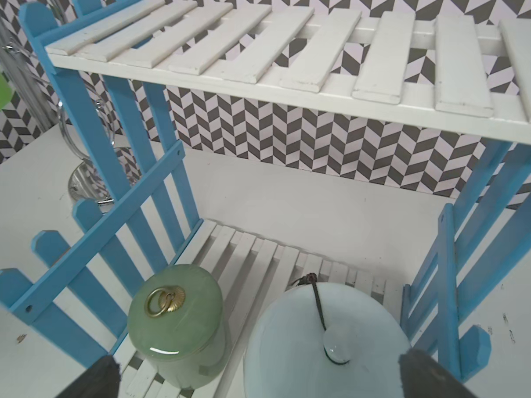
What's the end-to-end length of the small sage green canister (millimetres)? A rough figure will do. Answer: 110
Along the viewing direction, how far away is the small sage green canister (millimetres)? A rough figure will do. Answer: 241
